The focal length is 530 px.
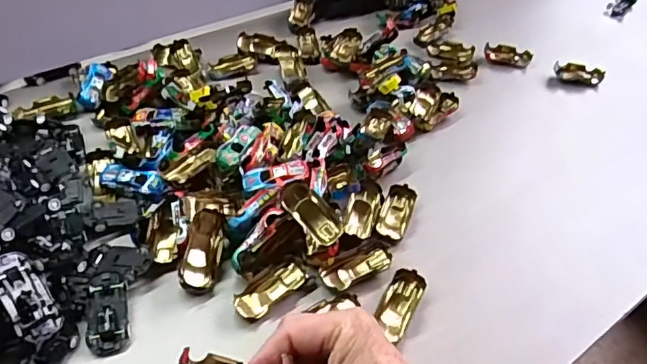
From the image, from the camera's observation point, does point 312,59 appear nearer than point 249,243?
No

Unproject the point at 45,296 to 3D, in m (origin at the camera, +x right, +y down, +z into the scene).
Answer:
(-0.204, 0.084, 0.387)

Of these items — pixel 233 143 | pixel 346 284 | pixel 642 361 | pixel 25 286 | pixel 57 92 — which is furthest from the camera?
pixel 642 361

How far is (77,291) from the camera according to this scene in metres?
0.424

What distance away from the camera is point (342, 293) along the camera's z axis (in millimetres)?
433

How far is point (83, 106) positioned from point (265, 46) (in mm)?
234

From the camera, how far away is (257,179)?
19.48 inches

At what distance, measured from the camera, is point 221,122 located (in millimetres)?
553

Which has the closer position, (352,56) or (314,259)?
(314,259)

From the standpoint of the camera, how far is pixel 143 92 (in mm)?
577

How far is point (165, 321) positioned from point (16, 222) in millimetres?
136

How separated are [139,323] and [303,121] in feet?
0.816

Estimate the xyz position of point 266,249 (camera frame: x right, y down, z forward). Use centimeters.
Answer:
(-5.0, 5.8, 45.6)

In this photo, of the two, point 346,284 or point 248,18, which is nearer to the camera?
point 346,284

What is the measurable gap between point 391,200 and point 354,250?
0.242 feet

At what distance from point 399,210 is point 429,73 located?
23.0cm

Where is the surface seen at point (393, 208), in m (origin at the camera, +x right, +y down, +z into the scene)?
(0.069, 0.026, 0.515)

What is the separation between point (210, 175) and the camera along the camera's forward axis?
514 millimetres

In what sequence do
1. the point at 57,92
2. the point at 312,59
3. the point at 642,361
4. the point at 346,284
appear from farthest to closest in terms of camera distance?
the point at 642,361 > the point at 312,59 > the point at 57,92 > the point at 346,284

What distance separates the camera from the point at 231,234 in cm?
45.8

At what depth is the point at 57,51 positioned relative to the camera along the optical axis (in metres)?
1.424

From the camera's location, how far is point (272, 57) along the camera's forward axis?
2.220 feet

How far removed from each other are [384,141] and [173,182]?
8.91 inches
